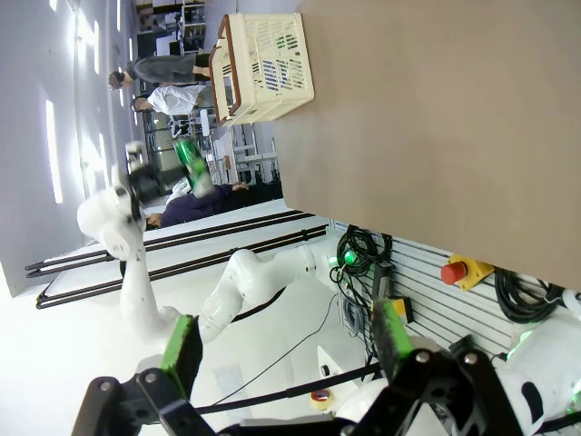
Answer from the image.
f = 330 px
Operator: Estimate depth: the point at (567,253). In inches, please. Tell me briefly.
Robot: It's 11.0 in away.
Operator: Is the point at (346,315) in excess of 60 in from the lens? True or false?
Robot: False
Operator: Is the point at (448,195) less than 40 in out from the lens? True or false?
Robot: True
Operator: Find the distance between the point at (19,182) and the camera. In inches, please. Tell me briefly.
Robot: Its depth is about 86.0 in.
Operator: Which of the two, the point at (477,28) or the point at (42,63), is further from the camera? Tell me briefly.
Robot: It would be the point at (42,63).
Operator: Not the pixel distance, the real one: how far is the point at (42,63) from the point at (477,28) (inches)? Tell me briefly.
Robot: Around 162.2 in, point to point.
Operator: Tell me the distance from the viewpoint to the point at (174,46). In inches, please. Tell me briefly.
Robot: Somewhere near 241.8 in.
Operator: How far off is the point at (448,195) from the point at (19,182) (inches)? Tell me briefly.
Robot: Looks like 125.8 in.
